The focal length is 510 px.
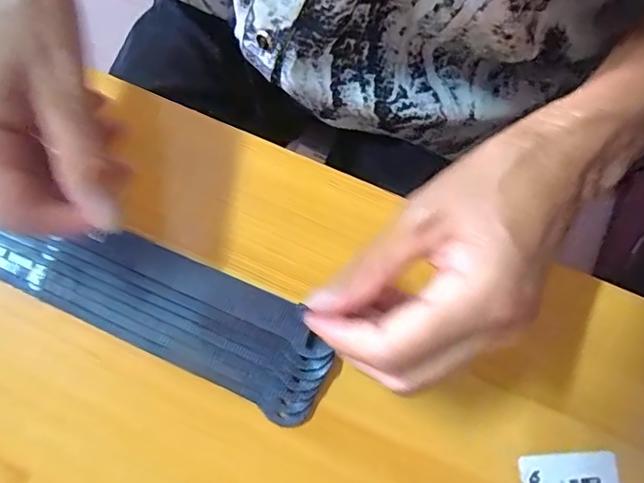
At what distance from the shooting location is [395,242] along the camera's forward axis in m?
0.215

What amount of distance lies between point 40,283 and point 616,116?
28.1 cm

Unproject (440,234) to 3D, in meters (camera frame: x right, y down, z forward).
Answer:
(0.046, -0.003, 0.209)

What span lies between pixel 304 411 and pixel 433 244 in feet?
0.372

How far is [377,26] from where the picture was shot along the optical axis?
0.954 feet

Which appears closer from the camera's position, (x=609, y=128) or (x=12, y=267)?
(x=609, y=128)

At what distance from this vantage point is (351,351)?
21.0 cm

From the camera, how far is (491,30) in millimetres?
241

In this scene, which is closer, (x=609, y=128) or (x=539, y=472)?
(x=609, y=128)

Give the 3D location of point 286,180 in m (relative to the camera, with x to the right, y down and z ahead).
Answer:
(-0.021, -0.035, 0.296)

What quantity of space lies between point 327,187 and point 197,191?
7.6 cm

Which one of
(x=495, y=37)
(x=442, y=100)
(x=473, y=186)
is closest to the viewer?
(x=473, y=186)

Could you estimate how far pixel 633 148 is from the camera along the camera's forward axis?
23.7 centimetres

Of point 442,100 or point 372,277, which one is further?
point 442,100

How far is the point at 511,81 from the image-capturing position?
1.079 feet

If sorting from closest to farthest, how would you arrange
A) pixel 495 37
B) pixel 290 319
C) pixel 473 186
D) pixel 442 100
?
pixel 473 186 < pixel 495 37 < pixel 290 319 < pixel 442 100

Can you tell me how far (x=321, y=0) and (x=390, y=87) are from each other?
0.240 ft

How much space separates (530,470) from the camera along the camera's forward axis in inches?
10.83

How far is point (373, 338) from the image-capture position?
0.202m

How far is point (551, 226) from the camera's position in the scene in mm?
207

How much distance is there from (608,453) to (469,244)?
16.3 cm

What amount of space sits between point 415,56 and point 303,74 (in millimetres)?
72

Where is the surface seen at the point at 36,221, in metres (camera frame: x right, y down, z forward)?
(-0.121, -0.008, 0.206)
